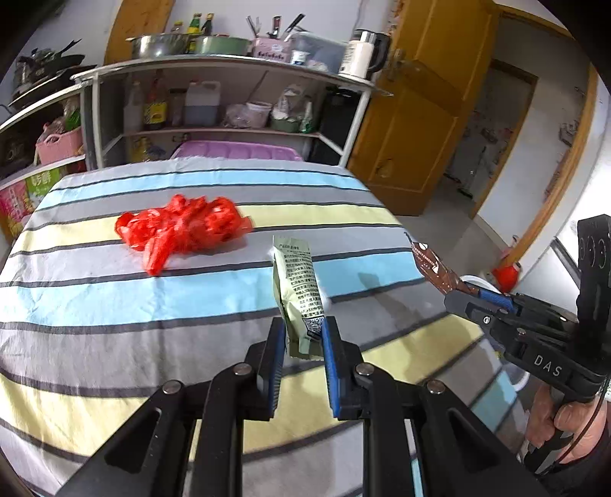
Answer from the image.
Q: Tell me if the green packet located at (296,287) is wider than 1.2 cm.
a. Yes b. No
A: a
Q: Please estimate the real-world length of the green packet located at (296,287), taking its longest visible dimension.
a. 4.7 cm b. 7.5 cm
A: b
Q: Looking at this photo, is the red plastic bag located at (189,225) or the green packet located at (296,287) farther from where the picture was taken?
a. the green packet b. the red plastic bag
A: b
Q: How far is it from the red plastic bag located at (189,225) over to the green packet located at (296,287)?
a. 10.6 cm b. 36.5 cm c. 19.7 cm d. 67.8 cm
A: a
